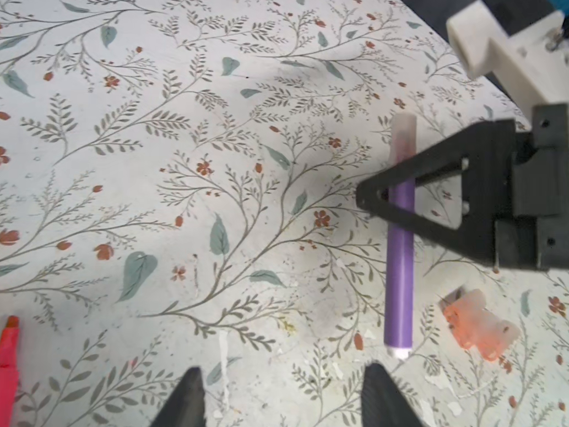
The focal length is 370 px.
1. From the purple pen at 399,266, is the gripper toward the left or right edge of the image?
left
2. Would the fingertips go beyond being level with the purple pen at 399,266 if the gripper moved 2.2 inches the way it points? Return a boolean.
false
